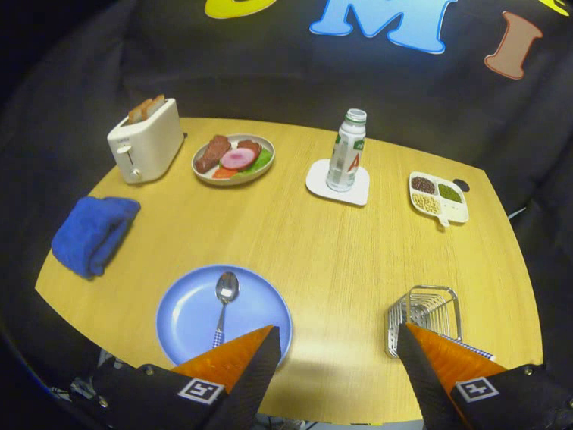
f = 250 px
Q1. Now determine: the cream two-slot toaster at pixel [145, 141] or the round blue plate at pixel [253, 306], which is farther from the camera?
A1. The cream two-slot toaster.

Q2. Now determine: the square coaster at pixel [321, 183] or the spot at [173, 321], which is farther from the camera?
A2. The square coaster at pixel [321, 183].

Q3. Now determine: the spot at [198, 197] or the spot at [299, 252], which is farther from the camera?
A3. The spot at [198, 197].

Q4. Now determine: the spot at [180, 260] or the spot at [270, 106], which is farther from the camera?
A4. The spot at [270, 106].

Q5. Now determine: the spot at [431, 230] or the spot at [378, 283], which is farther from the camera?
A5. The spot at [431, 230].

